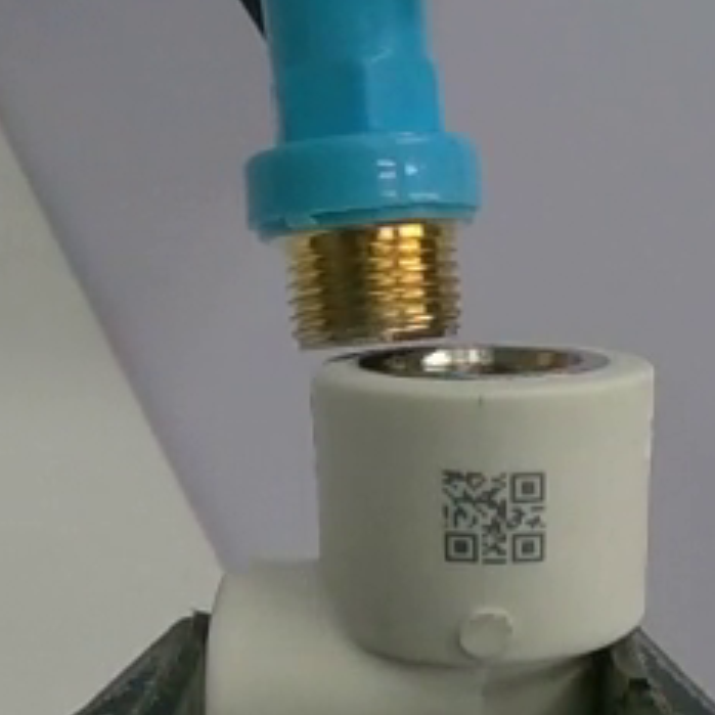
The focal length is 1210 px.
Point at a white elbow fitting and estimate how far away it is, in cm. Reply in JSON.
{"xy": [400, 682], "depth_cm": 12.6}
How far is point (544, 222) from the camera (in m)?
0.702
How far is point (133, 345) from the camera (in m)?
0.776
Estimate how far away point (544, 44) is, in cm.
70.2
